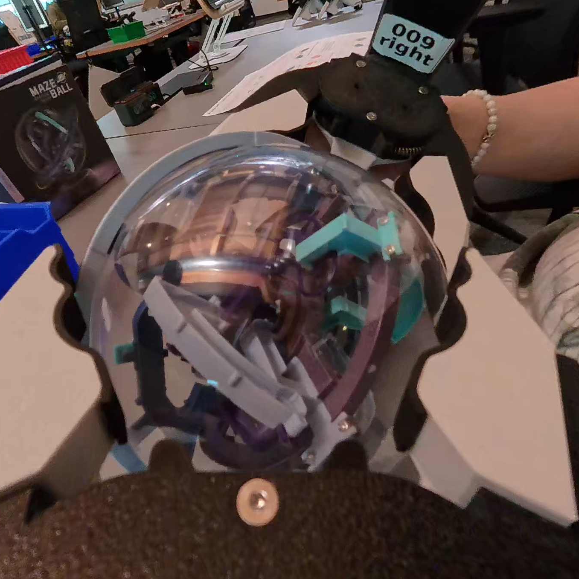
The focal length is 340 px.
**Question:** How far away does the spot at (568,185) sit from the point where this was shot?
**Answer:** Somewhere near 35.7cm.

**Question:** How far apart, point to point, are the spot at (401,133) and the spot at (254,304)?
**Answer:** It's about 14.1cm.

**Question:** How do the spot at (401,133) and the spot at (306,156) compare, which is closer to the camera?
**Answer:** the spot at (306,156)

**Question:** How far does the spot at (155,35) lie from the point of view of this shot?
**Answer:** About 262.4cm.

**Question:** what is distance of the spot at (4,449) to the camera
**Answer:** Roughly 5.8cm from the viewpoint.

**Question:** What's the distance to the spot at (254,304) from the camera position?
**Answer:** The spot at (254,304) sits about 11.1cm away.

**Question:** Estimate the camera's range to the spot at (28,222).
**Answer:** Somewhere near 27.7cm.

